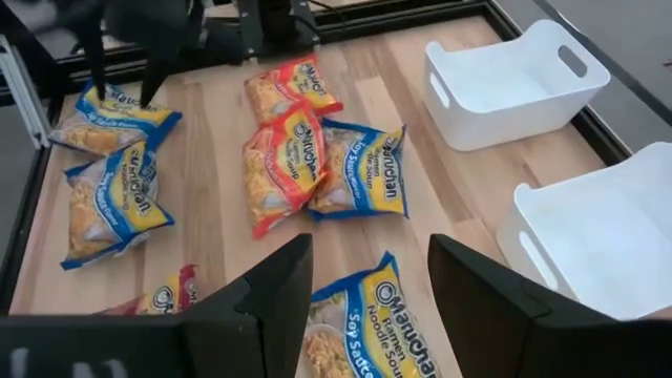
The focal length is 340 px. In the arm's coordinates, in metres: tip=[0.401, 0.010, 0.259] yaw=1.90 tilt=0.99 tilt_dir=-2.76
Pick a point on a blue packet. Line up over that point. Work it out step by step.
Blue packet: pixel (361, 336)
Where the gripper would land: (372, 363)
Offset right in the image: about -0.008 m
Offset up in the image: about 0.022 m
Image right, in the arm's axes = (cos(yaw), sin(yaw)) = (cos(1.90), sin(1.90)) = (-0.323, 0.946)
Image up, in the arm's axes = (-sin(yaw), cos(yaw)) = (-0.946, -0.323)
Move = offset right * image right + offset up * image up = -0.008 * (-0.323, 0.946) + 0.022 * (-0.946, -0.323) = (-0.018, -0.015) m
New position = tip + move = (0.401, 0.010) + (-0.018, -0.015) = (0.383, -0.005) m
Distance to move = sqrt((-0.018)^2 + (-0.015)^2) = 0.023 m
Already lined up (within 0.02 m)? 0.023 >= 0.02, so no
